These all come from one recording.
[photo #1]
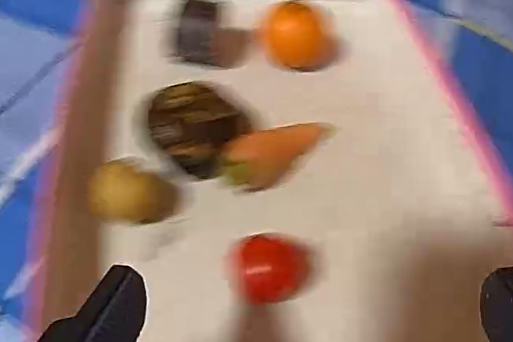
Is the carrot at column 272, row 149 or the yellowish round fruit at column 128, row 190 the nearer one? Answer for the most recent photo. The yellowish round fruit
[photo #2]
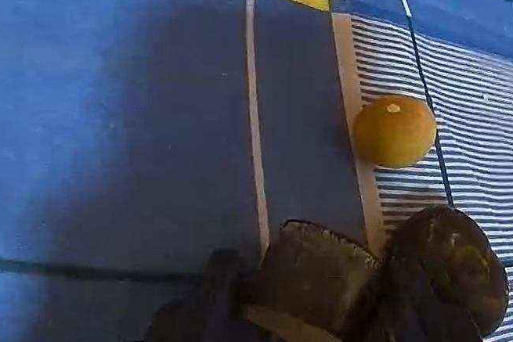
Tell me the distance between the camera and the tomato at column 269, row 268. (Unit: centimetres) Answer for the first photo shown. 16.5 centimetres
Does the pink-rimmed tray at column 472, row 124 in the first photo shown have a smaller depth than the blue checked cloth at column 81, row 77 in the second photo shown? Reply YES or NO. NO
